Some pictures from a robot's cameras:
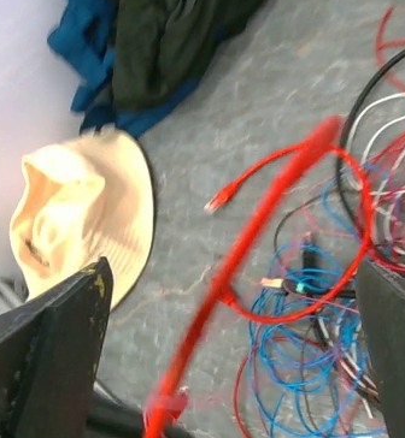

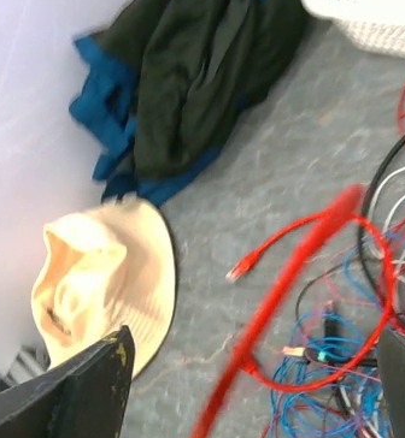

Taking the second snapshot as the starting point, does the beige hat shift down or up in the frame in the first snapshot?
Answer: Up
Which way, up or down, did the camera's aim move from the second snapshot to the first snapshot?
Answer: Down
